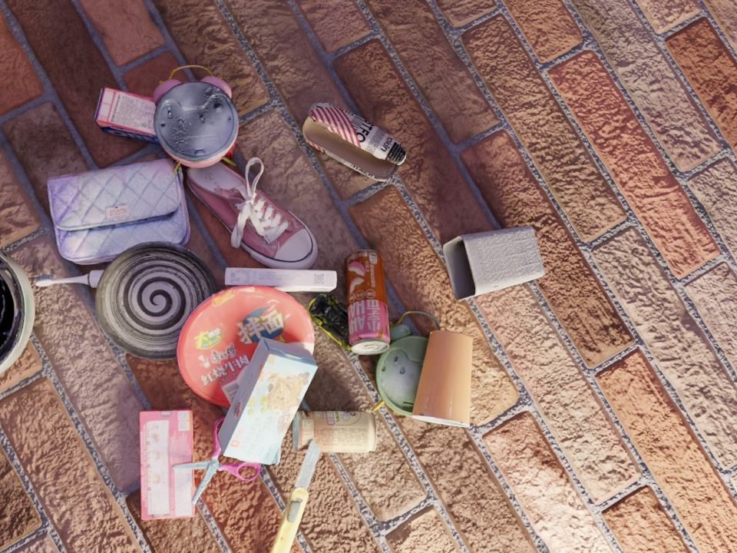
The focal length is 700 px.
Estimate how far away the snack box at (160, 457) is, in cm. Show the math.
Opposite edges: (166, 410), (168, 519)
Physical span: about 15.6 cm
Span in the image = sqrt((168 - 166)^2 + (519 - 410)^2) = 109 px
Depth = focal length * physical span / span in the image = 700 * 15.6 / 109 = 100.2 cm
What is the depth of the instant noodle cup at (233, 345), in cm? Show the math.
Opposite edges: (181, 376), (299, 302)
Physical span: about 19.6 cm
Span in the image = sqrt((299 - 181)^2 + (376 - 302)^2) = 139 px
Depth = focal length * physical span / span in the image = 700 * 19.6 / 139 = 98.7 cm
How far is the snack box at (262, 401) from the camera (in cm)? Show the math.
Opposite edges: (290, 343), (240, 460)
Physical span: about 17.6 cm
Span in the image = sqrt((290 - 240)^2 + (460 - 343)^2) = 127 px
Depth = focal length * physical span / span in the image = 700 * 17.6 / 127 = 97.0 cm
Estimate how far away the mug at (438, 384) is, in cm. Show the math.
Opposite edges: (455, 331), (439, 423)
Physical span: about 12.8 cm
Span in the image = sqrt((455 - 439)^2 + (423 - 331)^2) = 93 px
Depth = focal length * physical span / span in the image = 700 * 12.8 / 93 = 96.3 cm
